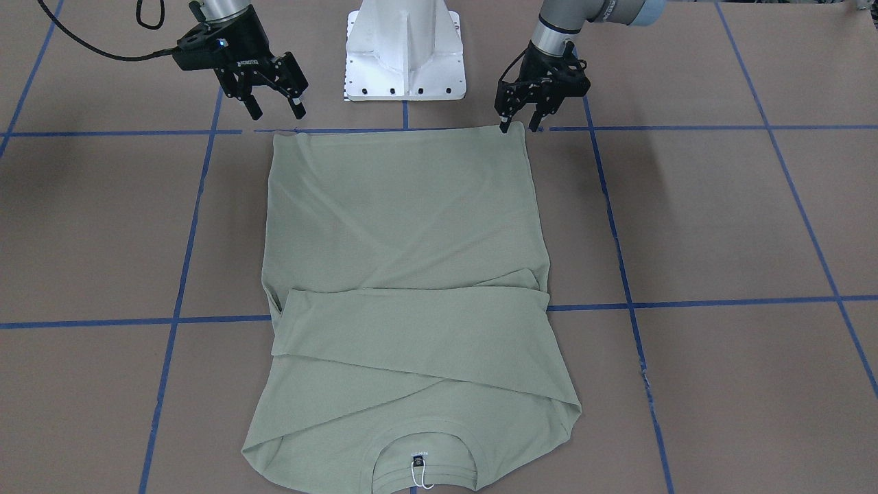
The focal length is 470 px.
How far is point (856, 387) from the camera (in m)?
0.81
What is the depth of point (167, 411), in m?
0.75
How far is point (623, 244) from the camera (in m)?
0.91
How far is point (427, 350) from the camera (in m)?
0.79
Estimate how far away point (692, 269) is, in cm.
89.1
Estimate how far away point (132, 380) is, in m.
0.77
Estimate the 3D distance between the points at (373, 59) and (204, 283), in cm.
59.7
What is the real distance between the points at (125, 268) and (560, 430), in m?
0.80
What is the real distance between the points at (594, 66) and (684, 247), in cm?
47.5
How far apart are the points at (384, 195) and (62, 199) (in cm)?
60.3
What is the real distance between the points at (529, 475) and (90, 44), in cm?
127.2
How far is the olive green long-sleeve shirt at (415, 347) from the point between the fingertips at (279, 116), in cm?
45.3
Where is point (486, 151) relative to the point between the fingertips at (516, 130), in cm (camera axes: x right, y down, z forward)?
-5.9, 3.9, 2.0
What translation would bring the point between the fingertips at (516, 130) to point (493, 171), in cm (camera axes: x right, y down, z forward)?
-4.8, 8.5, -0.2
